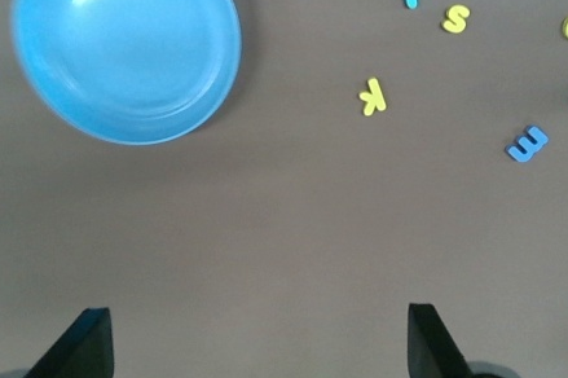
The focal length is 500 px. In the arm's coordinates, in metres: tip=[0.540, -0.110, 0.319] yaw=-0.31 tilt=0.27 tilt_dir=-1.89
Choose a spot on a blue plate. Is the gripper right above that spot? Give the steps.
Blue plate: at (127, 33)
Going straight down, the gripper lands at: (282, 69)
Offset right in the image ~ -0.142 m
Offset up in the image ~ 0.039 m
Image right, in the arm's axes = (cos(yaw), sin(yaw)) = (cos(-0.31), sin(-0.31)) = (0.952, -0.305)
Image up, in the arm's axes = (-sin(yaw), cos(yaw)) = (0.305, 0.952)
Move = offset right * image right + offset up * image up = -0.142 * (0.952, -0.305) + 0.039 * (0.305, 0.952) = (-0.123, 0.080) m
New position = tip + move = (0.540, -0.110) + (-0.123, 0.080) = (0.417, -0.030) m
Length of the move = sqrt((-0.123)**2 + 0.080**2) = 0.147 m
Lined up (within 0.02 m)? 0.147 >= 0.02, so no
